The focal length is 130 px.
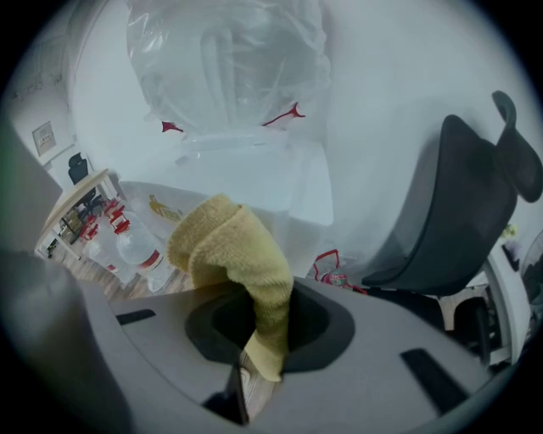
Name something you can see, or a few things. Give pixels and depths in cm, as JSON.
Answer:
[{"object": "yellow cloth", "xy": [234, 247], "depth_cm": 7.3}]

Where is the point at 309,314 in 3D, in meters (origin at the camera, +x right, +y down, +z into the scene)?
(0.022, 0.062, 0.067)

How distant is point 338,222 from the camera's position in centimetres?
38.4

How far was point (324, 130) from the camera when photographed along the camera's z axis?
0.25 m

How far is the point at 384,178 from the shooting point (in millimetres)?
281

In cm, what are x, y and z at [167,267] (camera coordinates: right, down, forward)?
(-76.4, 38.5, 74.0)

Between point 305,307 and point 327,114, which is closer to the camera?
point 305,307

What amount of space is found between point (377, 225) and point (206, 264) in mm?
500

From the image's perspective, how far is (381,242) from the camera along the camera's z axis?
0.41m

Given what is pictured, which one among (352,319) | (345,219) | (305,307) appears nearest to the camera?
(352,319)

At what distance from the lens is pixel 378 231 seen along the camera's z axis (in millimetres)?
386

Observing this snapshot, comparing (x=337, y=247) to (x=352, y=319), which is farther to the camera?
(x=337, y=247)

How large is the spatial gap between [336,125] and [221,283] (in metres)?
0.34

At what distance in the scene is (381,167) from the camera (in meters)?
0.27

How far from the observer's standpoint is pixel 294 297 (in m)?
0.08

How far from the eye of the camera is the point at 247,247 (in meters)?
0.07

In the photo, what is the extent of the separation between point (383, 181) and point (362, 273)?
0.46 meters

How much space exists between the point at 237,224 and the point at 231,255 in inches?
0.75
